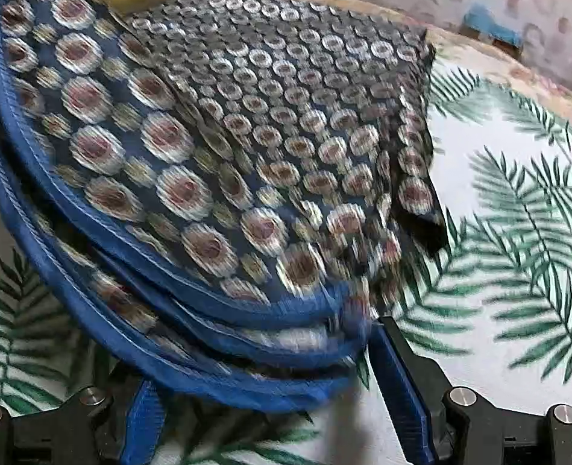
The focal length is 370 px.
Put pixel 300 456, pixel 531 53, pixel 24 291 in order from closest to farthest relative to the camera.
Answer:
1. pixel 300 456
2. pixel 24 291
3. pixel 531 53

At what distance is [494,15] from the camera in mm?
1564

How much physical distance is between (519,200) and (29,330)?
0.29 metres

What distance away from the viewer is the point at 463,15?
163.8cm

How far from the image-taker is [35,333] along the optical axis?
0.495 ft

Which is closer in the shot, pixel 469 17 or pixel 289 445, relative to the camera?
pixel 289 445

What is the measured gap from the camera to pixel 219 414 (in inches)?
5.50

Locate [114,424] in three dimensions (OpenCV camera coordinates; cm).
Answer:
(-3.9, 4.4, 7.2)

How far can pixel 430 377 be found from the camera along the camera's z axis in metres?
0.09

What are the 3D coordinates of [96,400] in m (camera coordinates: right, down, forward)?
(-0.044, 0.039, 0.075)

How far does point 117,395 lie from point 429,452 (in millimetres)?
73

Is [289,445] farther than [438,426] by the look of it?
Yes

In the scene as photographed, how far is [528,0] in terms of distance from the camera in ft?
4.65

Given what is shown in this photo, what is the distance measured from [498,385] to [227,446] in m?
0.12

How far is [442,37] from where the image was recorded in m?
1.20

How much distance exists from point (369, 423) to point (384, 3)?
2170 millimetres

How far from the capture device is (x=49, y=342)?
0.15m

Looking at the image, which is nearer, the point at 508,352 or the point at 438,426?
the point at 438,426

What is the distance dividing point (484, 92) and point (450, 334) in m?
0.23

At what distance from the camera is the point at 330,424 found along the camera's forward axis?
0.462ft

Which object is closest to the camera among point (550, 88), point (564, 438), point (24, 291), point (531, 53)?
point (564, 438)

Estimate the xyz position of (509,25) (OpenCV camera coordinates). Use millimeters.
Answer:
(1192, -1087, 1556)

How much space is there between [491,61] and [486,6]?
77.8 centimetres
